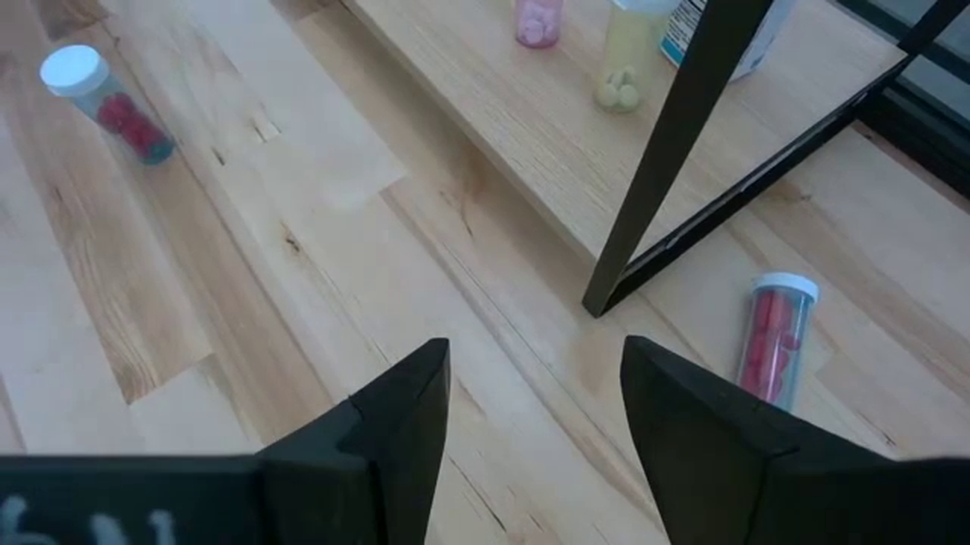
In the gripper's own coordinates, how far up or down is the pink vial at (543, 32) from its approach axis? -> up: 8.3 centimetres
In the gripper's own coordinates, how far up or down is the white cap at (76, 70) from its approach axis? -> up: 6.6 centimetres
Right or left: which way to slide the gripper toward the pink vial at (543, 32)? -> right
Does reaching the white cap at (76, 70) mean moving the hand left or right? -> left
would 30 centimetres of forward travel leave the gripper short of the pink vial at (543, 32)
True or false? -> false
